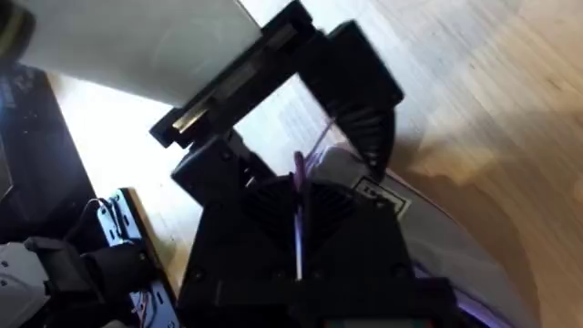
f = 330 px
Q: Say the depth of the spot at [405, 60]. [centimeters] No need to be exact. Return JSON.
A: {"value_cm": 27}
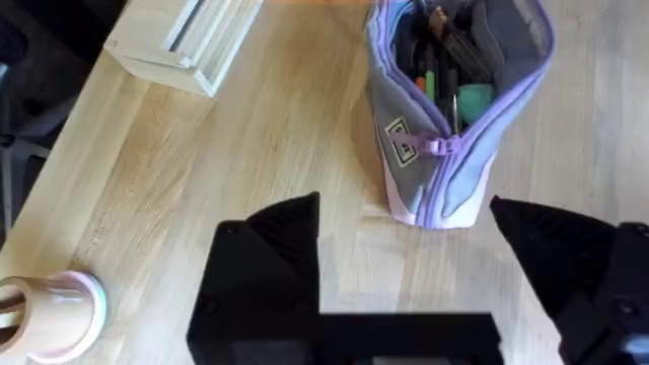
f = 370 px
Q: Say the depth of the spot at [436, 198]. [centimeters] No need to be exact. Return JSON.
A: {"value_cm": 28}
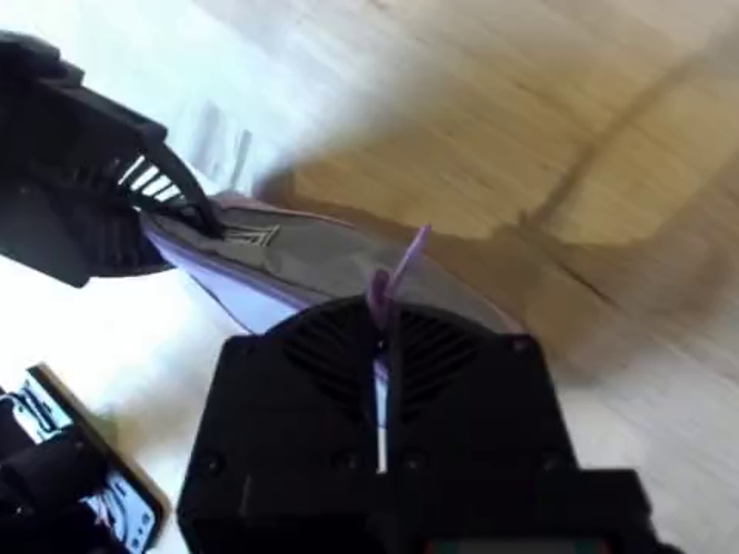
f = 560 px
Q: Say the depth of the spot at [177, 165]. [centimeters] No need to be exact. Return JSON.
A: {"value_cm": 27}
